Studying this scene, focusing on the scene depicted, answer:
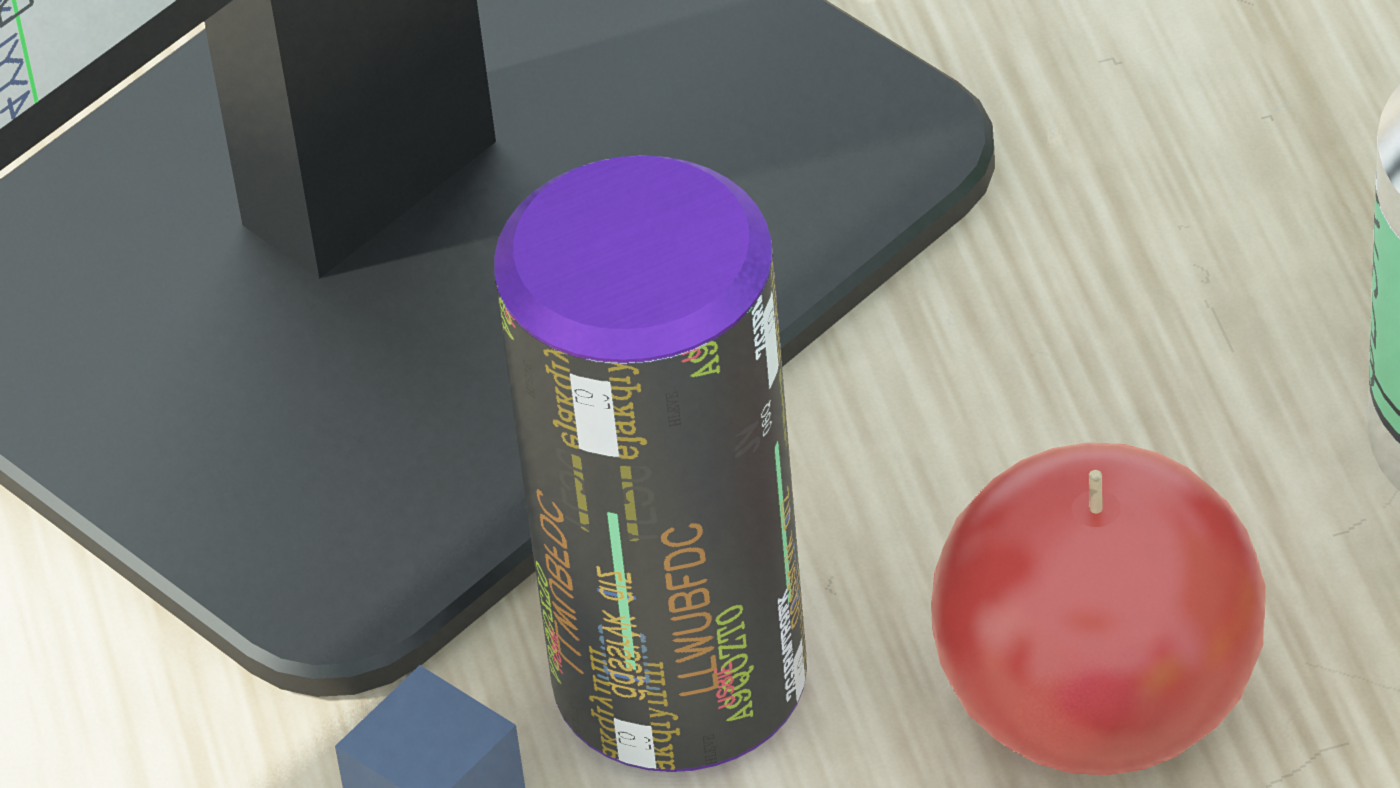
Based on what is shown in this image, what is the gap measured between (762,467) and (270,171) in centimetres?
17.8

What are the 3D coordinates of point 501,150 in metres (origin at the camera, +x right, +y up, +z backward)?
(-0.045, 0.055, -1.239)

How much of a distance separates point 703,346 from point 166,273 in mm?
221

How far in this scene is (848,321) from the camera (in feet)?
3.97

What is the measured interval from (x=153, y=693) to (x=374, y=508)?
2.42 inches

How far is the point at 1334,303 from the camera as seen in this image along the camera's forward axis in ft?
3.95

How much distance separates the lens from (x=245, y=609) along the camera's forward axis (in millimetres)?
1155

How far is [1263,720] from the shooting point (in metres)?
1.13

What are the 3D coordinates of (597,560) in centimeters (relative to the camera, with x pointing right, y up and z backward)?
(-2.0, -3.3, -108.0)

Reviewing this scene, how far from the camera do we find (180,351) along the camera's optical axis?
1205mm

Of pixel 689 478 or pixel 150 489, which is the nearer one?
pixel 689 478

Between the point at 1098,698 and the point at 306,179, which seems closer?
the point at 1098,698

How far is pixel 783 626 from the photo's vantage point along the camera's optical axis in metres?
1.11

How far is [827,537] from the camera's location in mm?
1170

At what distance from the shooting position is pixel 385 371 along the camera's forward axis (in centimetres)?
119.7

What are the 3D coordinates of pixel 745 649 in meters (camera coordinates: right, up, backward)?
(0.009, -0.051, -1.104)

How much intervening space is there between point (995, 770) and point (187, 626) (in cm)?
17.5

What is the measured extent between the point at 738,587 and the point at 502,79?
20.4 cm

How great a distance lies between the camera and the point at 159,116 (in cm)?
125.3

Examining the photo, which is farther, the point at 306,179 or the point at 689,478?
the point at 306,179

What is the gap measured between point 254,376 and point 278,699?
0.08 metres
